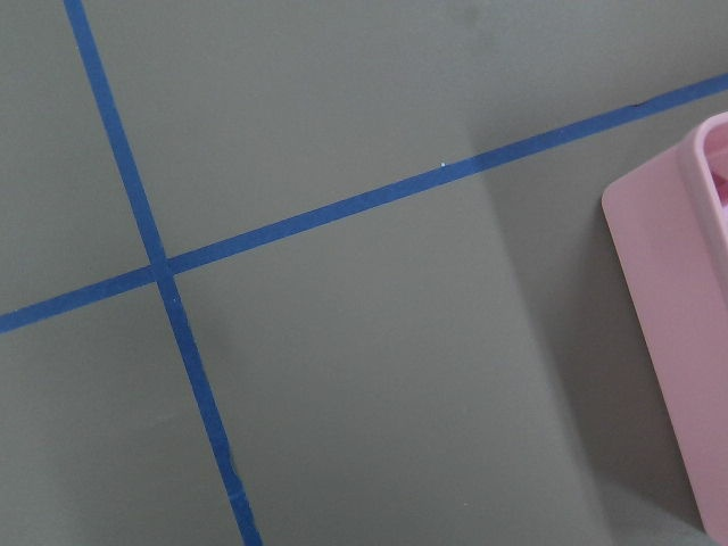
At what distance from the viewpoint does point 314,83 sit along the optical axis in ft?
1.03

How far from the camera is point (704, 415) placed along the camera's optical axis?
27.7 centimetres

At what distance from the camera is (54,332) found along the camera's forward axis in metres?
0.30

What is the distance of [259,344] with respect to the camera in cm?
30.8

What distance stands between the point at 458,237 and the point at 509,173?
49mm

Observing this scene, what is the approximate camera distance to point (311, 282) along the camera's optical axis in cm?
31.1

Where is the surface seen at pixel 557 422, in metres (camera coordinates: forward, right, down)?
(0.315, 0.116, 0.088)

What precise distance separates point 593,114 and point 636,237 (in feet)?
0.28

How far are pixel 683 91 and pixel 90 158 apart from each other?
36.0 cm

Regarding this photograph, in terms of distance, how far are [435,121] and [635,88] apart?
126mm

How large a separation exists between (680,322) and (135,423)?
0.30m

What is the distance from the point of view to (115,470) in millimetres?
303

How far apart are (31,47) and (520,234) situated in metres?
0.31

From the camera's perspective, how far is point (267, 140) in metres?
0.31

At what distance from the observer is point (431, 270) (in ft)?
1.03

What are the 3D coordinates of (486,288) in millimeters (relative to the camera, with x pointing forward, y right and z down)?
(316, 73, 8)

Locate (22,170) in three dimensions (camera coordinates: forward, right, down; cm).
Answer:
(30.6, -19.9, -6.1)

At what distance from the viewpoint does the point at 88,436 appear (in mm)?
303
